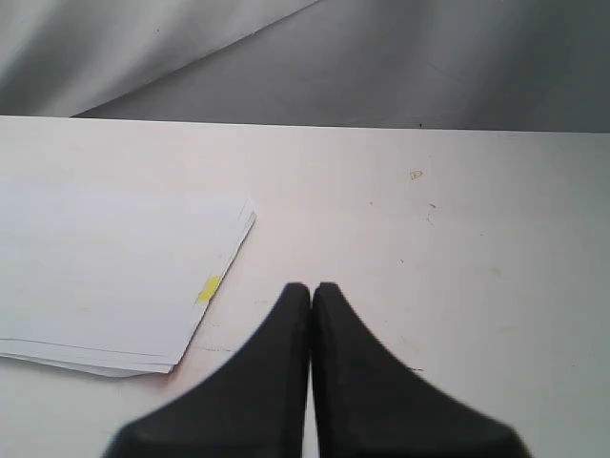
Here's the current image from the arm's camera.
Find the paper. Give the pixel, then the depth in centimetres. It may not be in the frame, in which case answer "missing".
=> (x=110, y=272), 40.6 cm
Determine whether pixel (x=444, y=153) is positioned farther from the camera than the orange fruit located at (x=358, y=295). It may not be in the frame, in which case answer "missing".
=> missing
